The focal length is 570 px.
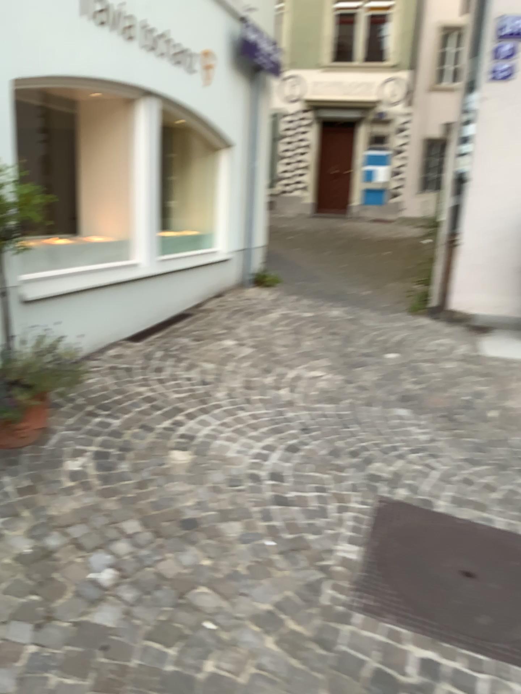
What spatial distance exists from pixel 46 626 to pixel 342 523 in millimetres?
1240

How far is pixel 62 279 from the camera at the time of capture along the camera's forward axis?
374 cm

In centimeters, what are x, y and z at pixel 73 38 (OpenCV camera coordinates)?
(-113, -185, 344)

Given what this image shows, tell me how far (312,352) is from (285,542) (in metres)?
2.38

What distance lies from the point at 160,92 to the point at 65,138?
0.81 meters

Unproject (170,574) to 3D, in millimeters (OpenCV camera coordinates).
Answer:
(-327, 830, 2066)

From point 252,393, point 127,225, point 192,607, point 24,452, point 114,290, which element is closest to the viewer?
point 192,607

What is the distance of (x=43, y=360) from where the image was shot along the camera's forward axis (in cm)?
276

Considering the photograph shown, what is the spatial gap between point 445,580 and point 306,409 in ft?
4.96

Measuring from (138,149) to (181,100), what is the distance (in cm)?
63

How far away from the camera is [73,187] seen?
469 cm

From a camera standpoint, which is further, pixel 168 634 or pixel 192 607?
pixel 192 607

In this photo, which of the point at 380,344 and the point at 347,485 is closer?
the point at 347,485

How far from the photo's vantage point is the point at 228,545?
226cm

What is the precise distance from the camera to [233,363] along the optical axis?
4.18 metres

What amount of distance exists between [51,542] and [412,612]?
134 centimetres

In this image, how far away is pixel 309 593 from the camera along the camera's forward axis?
205 centimetres

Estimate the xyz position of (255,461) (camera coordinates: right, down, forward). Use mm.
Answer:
(-33, 588, 2900)

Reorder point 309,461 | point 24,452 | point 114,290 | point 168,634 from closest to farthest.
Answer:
1. point 168,634
2. point 24,452
3. point 309,461
4. point 114,290

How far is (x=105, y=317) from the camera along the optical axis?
4195 mm

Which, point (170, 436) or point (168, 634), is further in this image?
point (170, 436)

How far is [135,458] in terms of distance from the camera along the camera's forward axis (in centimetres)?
280

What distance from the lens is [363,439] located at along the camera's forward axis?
128 inches
